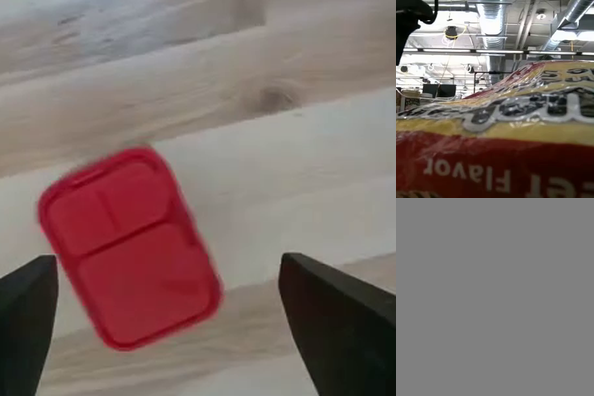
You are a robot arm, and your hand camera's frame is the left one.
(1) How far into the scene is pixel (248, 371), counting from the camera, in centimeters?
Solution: 24.7 cm
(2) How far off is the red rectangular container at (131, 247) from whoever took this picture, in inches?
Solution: 5.6 in
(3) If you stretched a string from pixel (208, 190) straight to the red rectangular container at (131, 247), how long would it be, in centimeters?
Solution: 9.1 cm
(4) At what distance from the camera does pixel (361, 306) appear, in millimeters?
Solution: 80 mm
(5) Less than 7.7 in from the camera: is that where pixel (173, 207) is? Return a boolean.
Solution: true
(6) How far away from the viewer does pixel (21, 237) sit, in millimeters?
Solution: 213 mm
